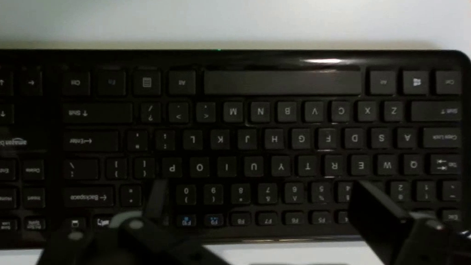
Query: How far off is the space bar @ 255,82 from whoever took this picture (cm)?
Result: 23.3 centimetres
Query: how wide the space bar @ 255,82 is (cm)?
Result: 1.6 centimetres
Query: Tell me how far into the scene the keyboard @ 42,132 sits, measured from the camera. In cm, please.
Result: 22.9 centimetres
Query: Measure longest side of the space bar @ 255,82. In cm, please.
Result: 10.9 centimetres
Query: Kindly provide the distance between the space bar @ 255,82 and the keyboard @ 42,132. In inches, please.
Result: 5.9 inches
